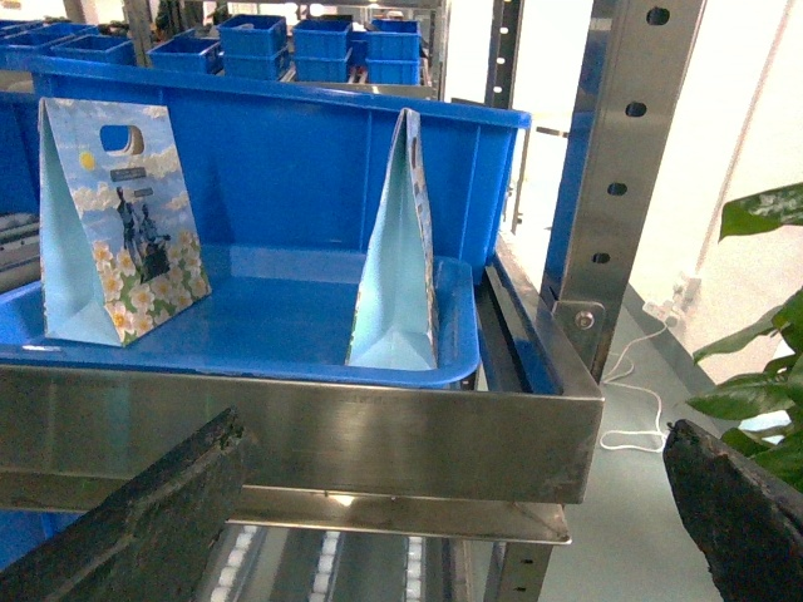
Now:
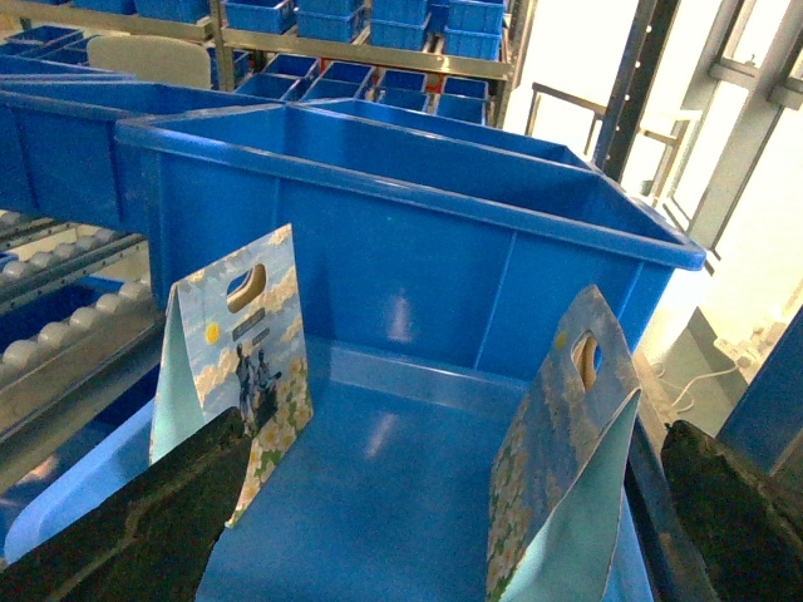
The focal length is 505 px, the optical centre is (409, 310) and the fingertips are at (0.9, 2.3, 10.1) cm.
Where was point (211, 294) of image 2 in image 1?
[82, 125]
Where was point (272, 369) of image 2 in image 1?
[160, 229]
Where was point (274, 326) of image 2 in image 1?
[157, 190]
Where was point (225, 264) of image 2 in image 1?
[95, 106]
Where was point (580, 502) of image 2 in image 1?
[396, 238]
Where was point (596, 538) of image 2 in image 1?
[414, 267]
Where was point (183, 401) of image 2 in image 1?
[65, 219]
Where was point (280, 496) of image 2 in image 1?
[174, 332]
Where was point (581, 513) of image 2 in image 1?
[399, 246]
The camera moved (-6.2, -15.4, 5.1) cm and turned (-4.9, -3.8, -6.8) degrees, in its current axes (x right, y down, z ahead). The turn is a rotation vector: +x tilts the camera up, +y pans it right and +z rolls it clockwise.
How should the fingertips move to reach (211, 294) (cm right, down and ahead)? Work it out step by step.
Same point in image 1: (82, 125)
Lens distortion: small
Without the rotation = (82, 125) rotated by (4.9, 3.8, 6.8) degrees = (143, 47)
Parallax in y = 47 − 294 = -247 px
Pixels from centre = 47 − 310 = -263 px
Depth = (focal length × move down − pixels from centre × move ahead) / parallax = (505 × (-15.4) − (-263) × 5.1) / (-247) = (-7777 − (-1341.3)) / (-247) = -6435.7 / (-247) = 26.1 cm
Right of the camera = (x − centre x) × depth / focal length = (211 − 409) × 26.1 / 505 = -10.2 cm
Down from the camera = (y − centre y) × depth / focal length = (294 − 310) × 26.1 / 505 = -0.8 cm
From the fingertips = (right, down, depth) − fingertips = (-10.2, -0.8, 26.1) − (0.9, 2.3, 10.1) = (-11.1, -3.1, 16.0) cm
Between the fingers? no
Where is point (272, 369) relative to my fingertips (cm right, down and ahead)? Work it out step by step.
Same point in image 1: (160, 229)
Lens distortion: small
Without the rotation = (160, 229) rotated by (4.9, 3.8, 6.8) degrees = (210, 160)
Parallax in y = 160 − 369 = -209 px
Pixels from centre = 160 − 310 = -150 px
Depth = (focal length × move down − pixels from centre × move ahead) / parallax = (505 × (-15.4) − (-150) × 5.1) / (-209) = (-7777 − (-765)) / (-209) = -7012 / (-209) = 33.6 cm
Right of the camera = (x − centre x) × depth / focal length = (272 − 409) × 33.6 / 505 = -9.1 cm
Down from the camera = (y − centre y) × depth / focal length = (369 − 310) × 33.6 / 505 = 3.9 cm
From the fingertips = (right, down, depth) − fingertips = (-9.1, 3.9, 33.6) − (0.9, 2.3, 10.1) = (-10.0, 1.6, 23.5) cm
Between the fingers? no
